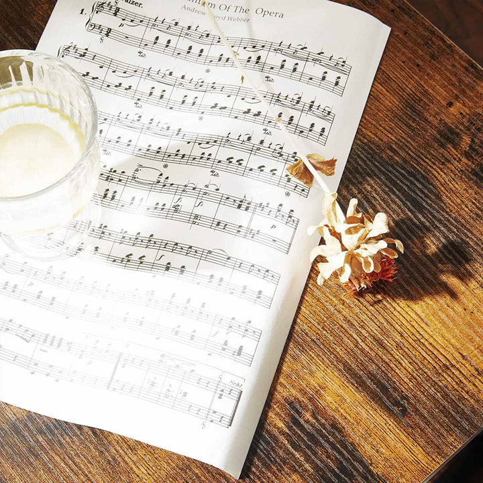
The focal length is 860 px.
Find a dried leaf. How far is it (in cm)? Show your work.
Position in the image: (317, 166)
Opposite edges: (290, 173), (336, 162)
Span in the image = √((336 - 290)² + (173 - 162)²) = 47 px
Actual span ≈ 3.2 cm
Depth = focal length × actual span / span in the image = 860 × 3.2 / 47 = 58.6 cm
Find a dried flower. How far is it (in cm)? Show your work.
Position in the image: (354, 247)
Opposite edges: (323, 202), (380, 279)
Span in the image = √((380 - 323)² + (279 - 202)²) = 96 px
Actual span ≈ 6.0 cm
Depth = focal length × actual span / span in the image = 860 × 6.0 / 96 = 53.8 cm
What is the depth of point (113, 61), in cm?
61.1
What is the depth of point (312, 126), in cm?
59.4
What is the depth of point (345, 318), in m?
0.56
